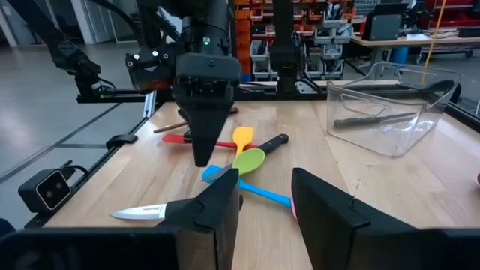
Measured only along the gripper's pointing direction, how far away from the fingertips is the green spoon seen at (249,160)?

0.25 m.

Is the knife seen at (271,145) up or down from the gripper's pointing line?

Down.

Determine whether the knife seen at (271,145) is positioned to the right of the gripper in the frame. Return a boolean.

True

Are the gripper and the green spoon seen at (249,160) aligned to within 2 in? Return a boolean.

False

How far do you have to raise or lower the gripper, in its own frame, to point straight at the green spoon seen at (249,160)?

Down by 0.12 m.

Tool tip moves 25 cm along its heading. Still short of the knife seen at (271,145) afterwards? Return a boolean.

True

